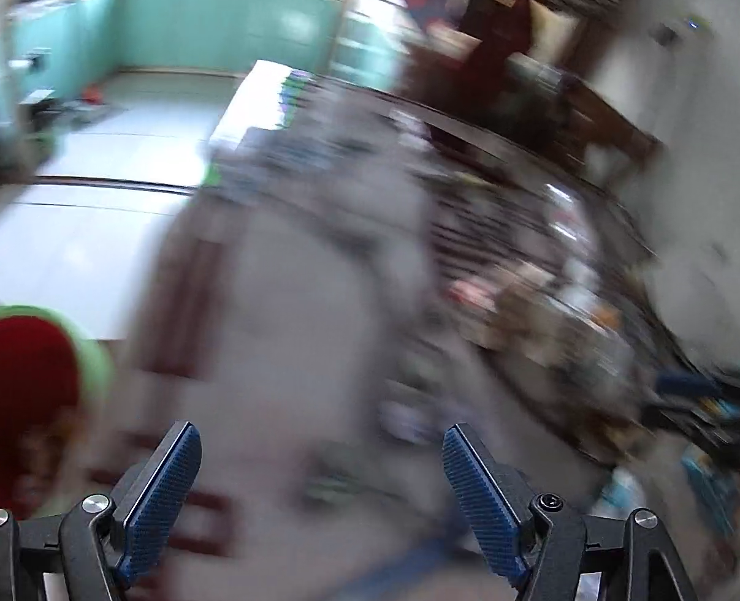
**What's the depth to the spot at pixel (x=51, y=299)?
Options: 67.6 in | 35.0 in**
35.0 in

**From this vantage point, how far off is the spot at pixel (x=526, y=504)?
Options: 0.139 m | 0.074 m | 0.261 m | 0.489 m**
0.074 m

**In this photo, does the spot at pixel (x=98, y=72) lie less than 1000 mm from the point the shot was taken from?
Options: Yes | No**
No

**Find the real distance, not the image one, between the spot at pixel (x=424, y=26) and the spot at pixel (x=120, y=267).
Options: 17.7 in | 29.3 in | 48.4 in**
48.4 in

